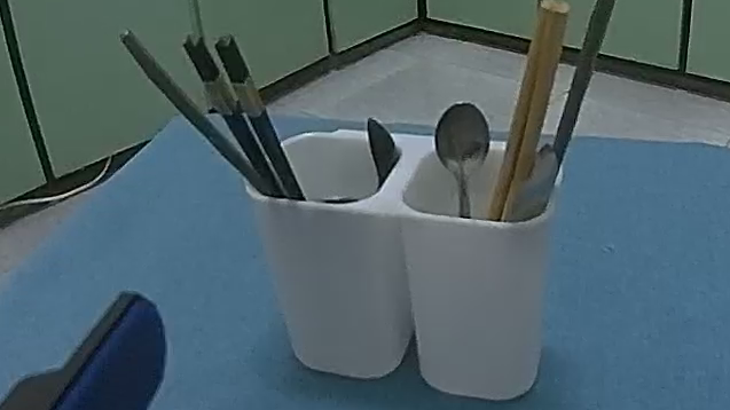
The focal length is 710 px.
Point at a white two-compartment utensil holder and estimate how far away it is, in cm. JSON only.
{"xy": [478, 274], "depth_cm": 32.3}
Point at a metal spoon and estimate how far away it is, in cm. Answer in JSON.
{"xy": [464, 139], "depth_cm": 36.7}
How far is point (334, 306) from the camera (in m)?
0.358
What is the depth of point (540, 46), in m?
0.266
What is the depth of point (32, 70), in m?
1.389
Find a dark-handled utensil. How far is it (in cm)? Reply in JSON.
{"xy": [222, 52], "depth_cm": 26.1}
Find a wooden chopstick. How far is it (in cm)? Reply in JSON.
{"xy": [554, 15], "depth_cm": 25.9}
